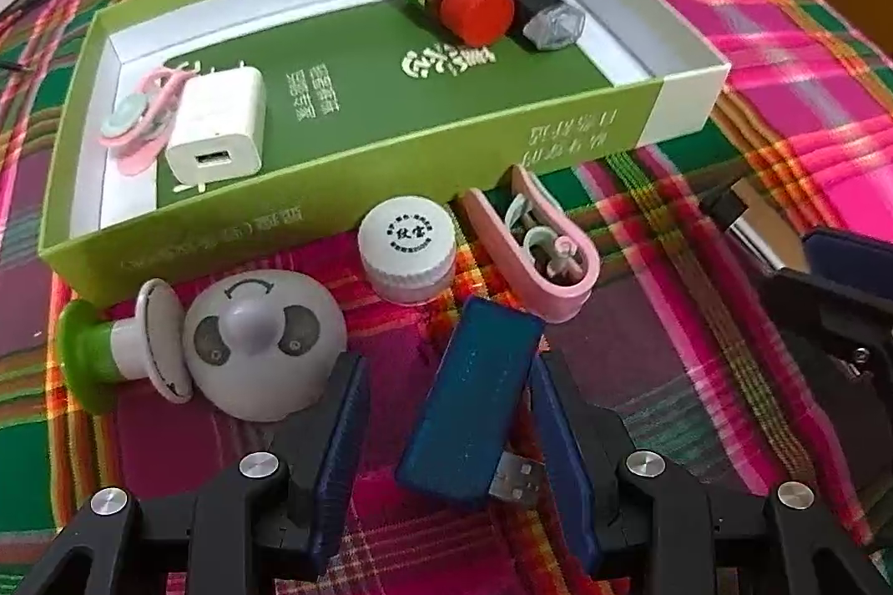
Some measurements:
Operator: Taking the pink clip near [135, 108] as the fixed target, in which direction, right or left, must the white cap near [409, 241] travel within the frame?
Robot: Left.
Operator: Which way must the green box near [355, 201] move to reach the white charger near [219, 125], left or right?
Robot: Left.
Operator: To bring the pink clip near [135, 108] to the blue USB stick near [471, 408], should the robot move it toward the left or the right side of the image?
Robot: Right.
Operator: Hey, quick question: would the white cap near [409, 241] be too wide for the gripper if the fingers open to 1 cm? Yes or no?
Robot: Yes.
